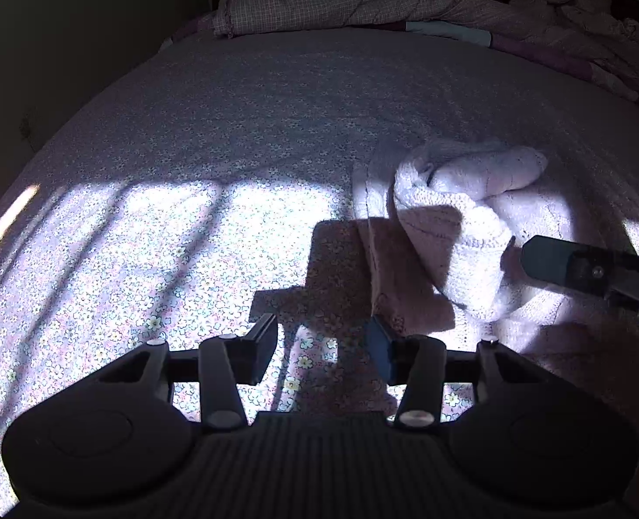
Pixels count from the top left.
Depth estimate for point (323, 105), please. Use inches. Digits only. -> 16.5
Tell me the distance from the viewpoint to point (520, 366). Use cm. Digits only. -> 7.7
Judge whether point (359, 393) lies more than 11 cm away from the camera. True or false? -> True.
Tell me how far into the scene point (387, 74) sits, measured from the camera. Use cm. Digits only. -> 50.8
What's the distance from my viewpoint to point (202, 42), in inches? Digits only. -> 28.2
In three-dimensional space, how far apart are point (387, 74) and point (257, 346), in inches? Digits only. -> 21.9
